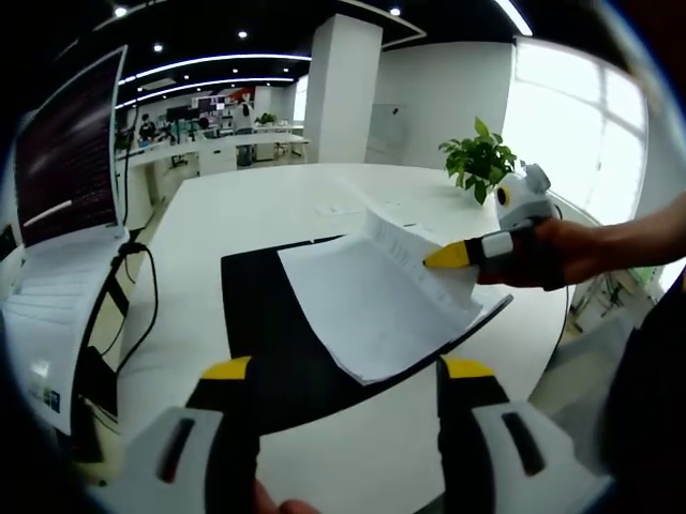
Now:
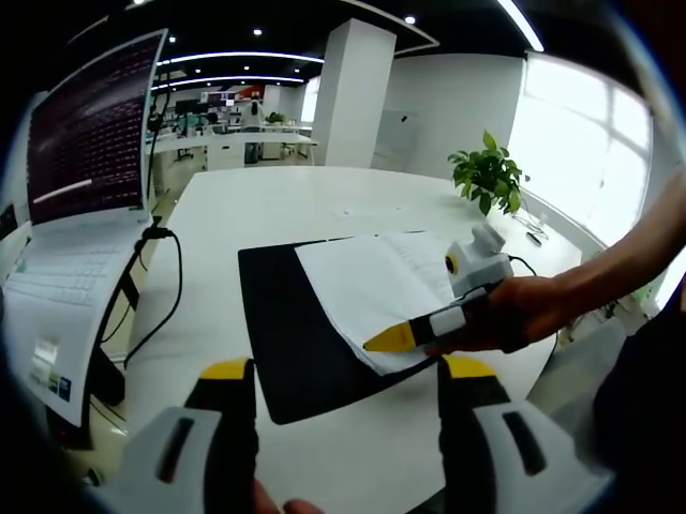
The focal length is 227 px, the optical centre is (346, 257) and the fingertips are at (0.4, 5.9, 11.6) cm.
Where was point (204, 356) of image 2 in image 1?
[188, 365]
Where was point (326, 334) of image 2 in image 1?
[308, 339]
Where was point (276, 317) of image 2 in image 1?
[256, 324]
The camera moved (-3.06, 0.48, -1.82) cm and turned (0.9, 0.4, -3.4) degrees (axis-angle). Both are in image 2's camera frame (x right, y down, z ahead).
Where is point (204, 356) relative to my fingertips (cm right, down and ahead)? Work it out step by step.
Match in image 1: (188, 365)
Lens distortion: too large to triangulate
Depth by eye ≈ 21.6 cm
Right of the camera ≈ -17.2 cm
Down from the camera ≈ 12.0 cm
From the fingertips = (right, down, depth) - fingertips = (-17.2, 12.0, 21.6) - (0.4, 5.9, 11.6) = (-17.6, 6.1, 10.0) cm
Is that point where the fingertips would close? no
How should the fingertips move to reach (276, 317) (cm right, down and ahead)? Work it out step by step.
Match in image 1: (256, 324)
Lens distortion: too large to triangulate
Depth by eye ≈ 29.2 cm
Right of the camera ≈ -9.6 cm
Down from the camera ≈ 8.3 cm
From the fingertips = (right, down, depth) - fingertips = (-9.6, 8.3, 29.2) - (0.4, 5.9, 11.6) = (-10.0, 2.4, 17.6) cm
Is that point where the fingertips would close? no
